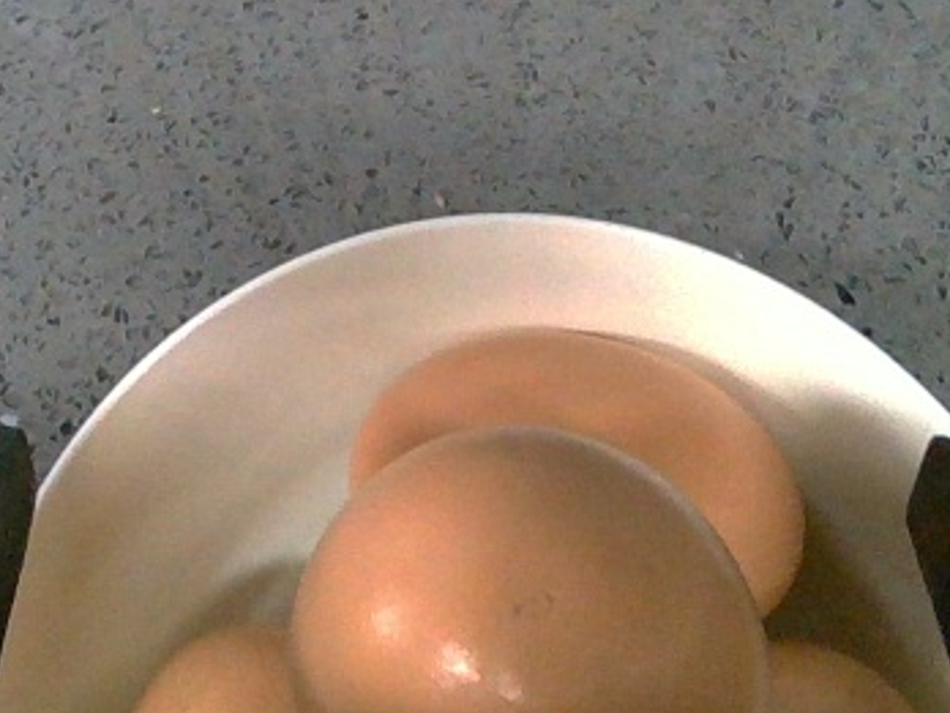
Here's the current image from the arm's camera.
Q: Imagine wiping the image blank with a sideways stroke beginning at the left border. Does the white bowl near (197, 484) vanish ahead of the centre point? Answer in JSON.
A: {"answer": "yes"}
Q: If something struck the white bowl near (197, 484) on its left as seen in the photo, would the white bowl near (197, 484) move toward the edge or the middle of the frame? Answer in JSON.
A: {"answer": "the middle"}
